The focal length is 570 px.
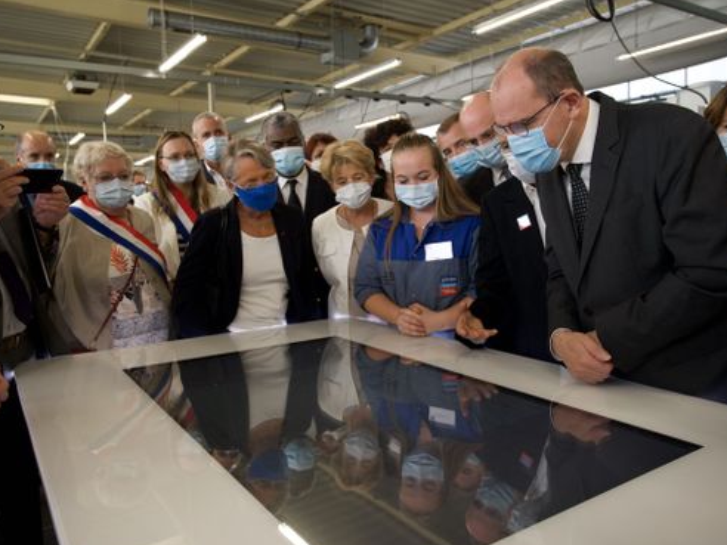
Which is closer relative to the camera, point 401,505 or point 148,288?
point 401,505

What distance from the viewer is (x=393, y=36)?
8590mm

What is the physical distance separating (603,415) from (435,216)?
43.6 inches

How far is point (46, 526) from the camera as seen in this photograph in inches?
96.8

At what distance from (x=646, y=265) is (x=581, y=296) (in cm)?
17

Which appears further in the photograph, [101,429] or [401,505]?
[101,429]

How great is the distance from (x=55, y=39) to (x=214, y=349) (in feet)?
27.2

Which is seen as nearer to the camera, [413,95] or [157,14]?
[157,14]

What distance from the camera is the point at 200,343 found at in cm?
186

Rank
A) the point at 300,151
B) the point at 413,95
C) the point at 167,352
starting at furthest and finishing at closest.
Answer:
the point at 413,95 → the point at 300,151 → the point at 167,352

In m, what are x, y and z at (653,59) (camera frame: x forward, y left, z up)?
(6.91, -3.55, 2.60)

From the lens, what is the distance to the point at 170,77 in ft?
21.8

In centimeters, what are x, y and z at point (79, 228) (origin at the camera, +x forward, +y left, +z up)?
(218, 109, 17)

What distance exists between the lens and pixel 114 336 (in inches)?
84.7

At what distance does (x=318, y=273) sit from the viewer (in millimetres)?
2413

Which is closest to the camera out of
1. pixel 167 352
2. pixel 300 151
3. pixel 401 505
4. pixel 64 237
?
pixel 401 505

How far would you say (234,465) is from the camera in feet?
2.98

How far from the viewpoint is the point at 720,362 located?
47.8 inches

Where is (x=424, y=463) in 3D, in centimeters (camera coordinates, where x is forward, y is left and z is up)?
(89, -10, -30)

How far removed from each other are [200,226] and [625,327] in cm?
157

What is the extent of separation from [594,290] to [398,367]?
51 cm

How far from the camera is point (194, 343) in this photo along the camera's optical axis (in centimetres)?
186

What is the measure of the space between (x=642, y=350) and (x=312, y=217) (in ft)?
6.58
